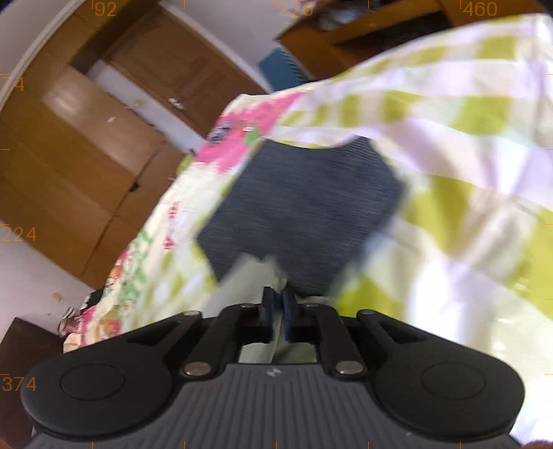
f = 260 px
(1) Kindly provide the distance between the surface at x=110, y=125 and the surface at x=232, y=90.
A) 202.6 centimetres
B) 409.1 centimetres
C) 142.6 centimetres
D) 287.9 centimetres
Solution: C
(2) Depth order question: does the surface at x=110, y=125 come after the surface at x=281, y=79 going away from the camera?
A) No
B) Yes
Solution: A
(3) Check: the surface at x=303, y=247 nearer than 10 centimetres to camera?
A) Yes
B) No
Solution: B
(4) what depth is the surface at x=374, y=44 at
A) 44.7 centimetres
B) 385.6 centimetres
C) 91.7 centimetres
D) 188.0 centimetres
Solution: C
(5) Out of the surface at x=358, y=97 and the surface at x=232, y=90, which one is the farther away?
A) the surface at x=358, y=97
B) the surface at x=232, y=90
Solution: B
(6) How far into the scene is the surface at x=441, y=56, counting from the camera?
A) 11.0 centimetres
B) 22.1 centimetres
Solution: B
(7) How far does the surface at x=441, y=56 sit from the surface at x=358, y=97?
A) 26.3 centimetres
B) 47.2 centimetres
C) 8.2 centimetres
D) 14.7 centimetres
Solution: D
